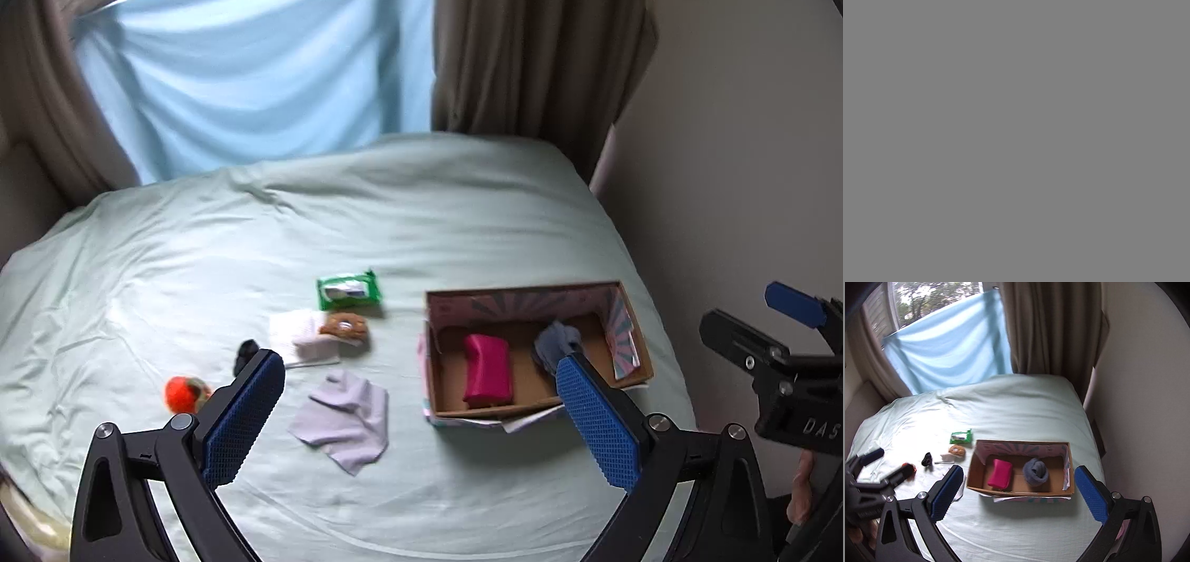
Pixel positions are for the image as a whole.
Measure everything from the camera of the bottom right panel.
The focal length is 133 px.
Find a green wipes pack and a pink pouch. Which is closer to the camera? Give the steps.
Green wipes pack: pixel (961, 436), depth ≈ 50.9 cm
Pink pouch: pixel (999, 473), depth ≈ 39.6 cm
Comparison: 39.6 < 50.9
Answer: pink pouch
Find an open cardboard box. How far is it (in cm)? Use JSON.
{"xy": [1069, 454], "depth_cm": 35.9}
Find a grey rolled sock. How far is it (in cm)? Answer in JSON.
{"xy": [1035, 474], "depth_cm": 36.0}
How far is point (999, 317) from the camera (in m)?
0.61
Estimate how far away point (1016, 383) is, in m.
0.66
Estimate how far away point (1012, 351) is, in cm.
64.3
